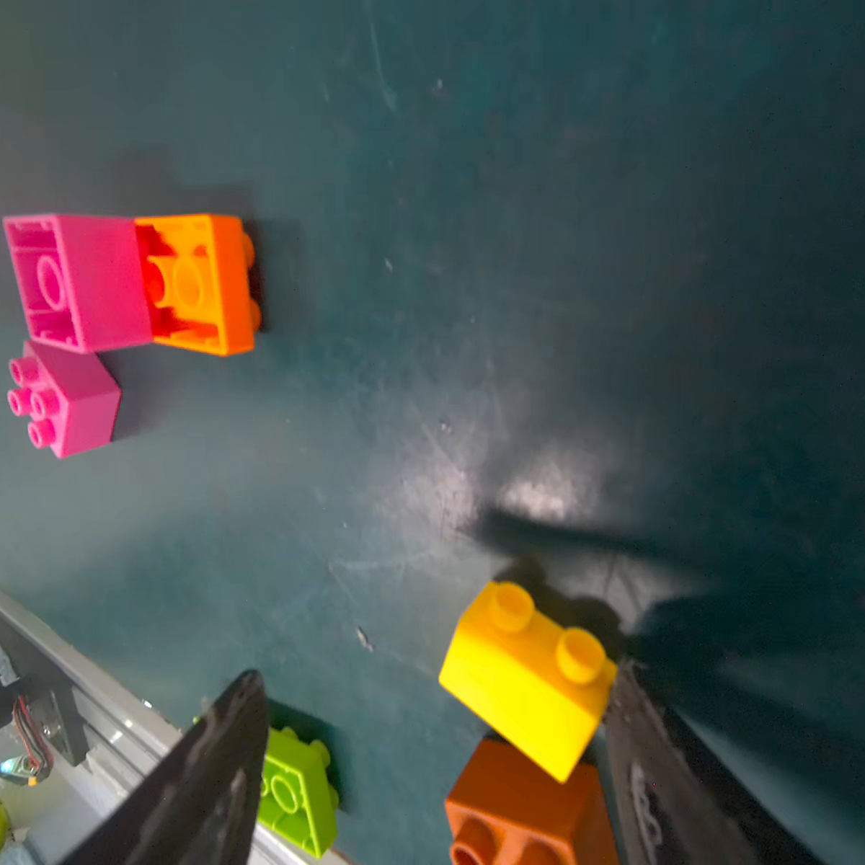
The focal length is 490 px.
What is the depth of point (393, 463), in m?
0.126
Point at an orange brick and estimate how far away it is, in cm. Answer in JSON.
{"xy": [522, 818], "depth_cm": 10.5}
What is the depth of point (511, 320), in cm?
9.9
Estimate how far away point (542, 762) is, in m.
0.099
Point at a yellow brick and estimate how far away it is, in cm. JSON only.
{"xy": [532, 674], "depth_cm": 9.7}
